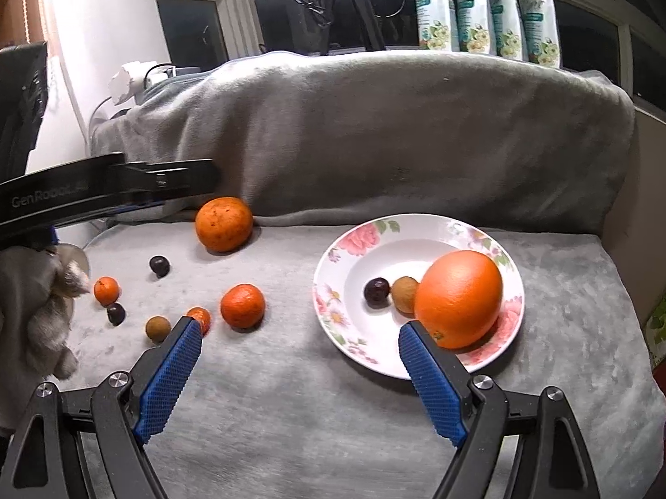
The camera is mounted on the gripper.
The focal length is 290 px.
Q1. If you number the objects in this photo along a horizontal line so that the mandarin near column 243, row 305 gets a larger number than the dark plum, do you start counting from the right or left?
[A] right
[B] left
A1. A

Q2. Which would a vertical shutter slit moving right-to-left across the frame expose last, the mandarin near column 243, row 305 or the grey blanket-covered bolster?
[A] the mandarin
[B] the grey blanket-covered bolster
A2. A

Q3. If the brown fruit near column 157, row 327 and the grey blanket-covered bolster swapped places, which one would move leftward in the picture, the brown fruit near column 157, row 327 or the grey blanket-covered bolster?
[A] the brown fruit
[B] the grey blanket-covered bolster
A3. B

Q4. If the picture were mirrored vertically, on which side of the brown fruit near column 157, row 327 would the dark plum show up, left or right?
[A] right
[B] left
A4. A

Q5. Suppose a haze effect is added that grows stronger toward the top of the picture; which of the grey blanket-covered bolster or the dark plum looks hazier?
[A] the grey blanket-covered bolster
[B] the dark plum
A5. A

